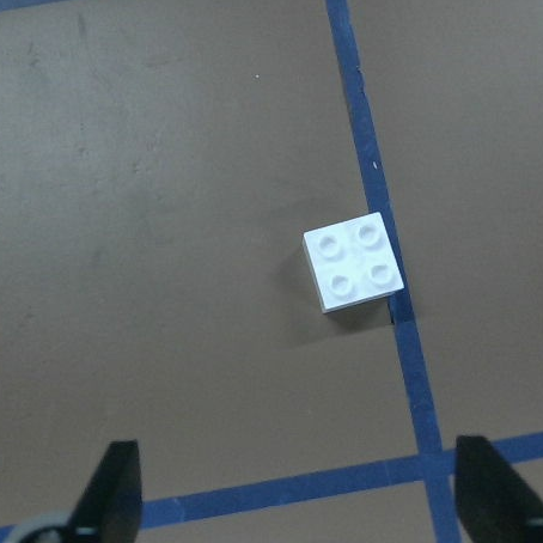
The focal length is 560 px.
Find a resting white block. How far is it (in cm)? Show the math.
Location: (351, 256)
Edges: (312, 273), (392, 250)
Span in pixels = sqrt((392 - 312)**2 + (273 - 250)**2) = 83 px
Physical span ~ 3.2 cm
Depth = focal length * physical span / span in pixels = 560 * 3.2 / 83 = 21.6 cm
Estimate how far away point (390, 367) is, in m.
0.229
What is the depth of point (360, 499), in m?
0.220
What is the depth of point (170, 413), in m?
0.228
